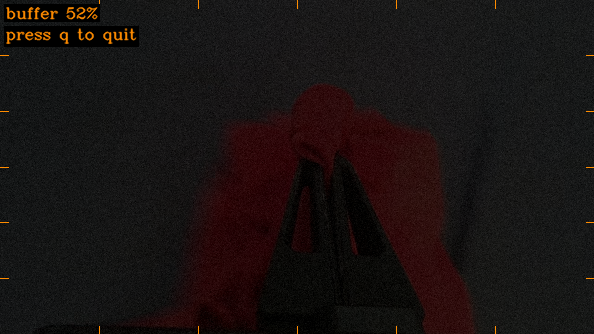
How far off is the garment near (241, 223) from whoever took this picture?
approximately 18.8 cm
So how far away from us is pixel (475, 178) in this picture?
approximately 25.5 cm
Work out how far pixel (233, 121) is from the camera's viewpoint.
approximately 23.0 cm
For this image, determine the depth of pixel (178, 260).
approximately 19.9 cm
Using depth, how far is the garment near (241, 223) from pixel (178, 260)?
approximately 5.3 cm
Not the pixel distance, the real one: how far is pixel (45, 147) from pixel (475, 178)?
approximately 32.0 cm
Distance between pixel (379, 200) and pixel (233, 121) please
approximately 12.1 cm
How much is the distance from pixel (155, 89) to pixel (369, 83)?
approximately 17.8 cm
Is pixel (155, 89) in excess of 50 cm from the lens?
no
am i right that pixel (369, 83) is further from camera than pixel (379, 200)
yes
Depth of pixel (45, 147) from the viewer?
approximately 19.4 cm
